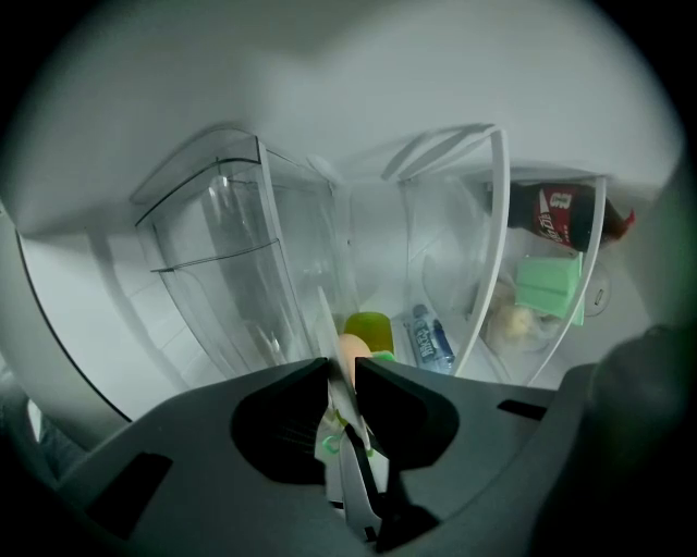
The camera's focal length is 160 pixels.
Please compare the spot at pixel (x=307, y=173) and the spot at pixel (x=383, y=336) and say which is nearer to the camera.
That's the spot at pixel (x=307, y=173).

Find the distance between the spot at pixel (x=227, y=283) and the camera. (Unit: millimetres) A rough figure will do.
I'd say 110 millimeters.

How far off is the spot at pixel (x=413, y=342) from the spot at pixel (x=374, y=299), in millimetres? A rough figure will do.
~151 millimeters

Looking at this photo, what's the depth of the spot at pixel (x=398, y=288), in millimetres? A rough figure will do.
Its depth is about 427 millimeters.

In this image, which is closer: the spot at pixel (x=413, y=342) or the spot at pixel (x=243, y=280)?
The spot at pixel (x=243, y=280) is nearer the lens.

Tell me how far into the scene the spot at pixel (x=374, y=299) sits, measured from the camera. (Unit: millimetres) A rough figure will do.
Looks like 446 millimeters.

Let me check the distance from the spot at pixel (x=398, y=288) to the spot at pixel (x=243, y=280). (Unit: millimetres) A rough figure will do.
Around 383 millimeters.

